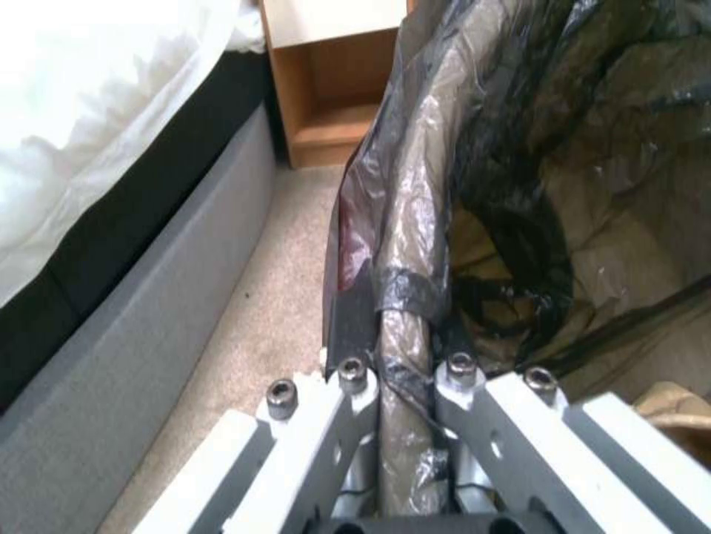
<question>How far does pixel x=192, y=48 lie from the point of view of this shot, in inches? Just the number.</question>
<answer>23.4</answer>
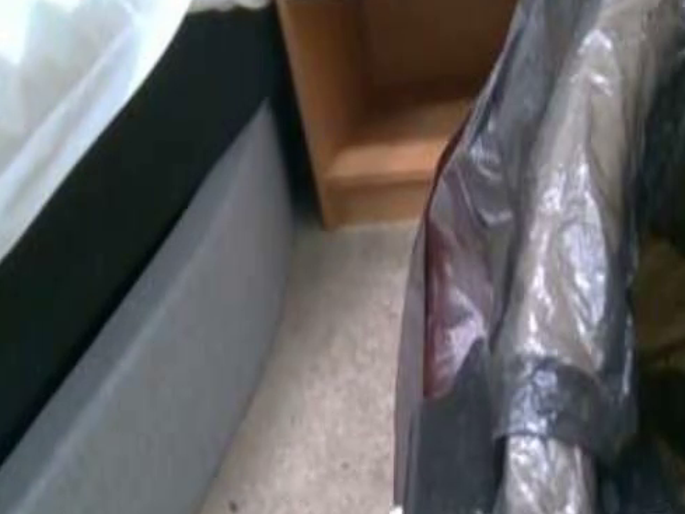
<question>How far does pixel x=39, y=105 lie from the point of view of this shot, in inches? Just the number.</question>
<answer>20.9</answer>
